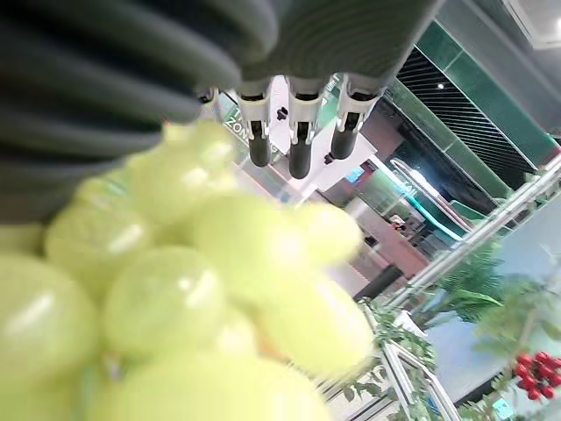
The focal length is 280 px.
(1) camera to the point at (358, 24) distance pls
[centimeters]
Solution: The point at (358, 24) is at a depth of 6.7 centimeters.
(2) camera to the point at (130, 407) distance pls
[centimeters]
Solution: The depth of the point at (130, 407) is 5.2 centimeters.
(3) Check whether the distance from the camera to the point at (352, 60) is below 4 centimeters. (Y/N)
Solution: N
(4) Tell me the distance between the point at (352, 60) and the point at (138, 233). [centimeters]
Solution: Straight-line distance, the point at (352, 60) to the point at (138, 233): 7.3 centimeters.
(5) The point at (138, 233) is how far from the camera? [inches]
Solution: The z-distance from the camera to the point at (138, 233) is 2.5 inches.
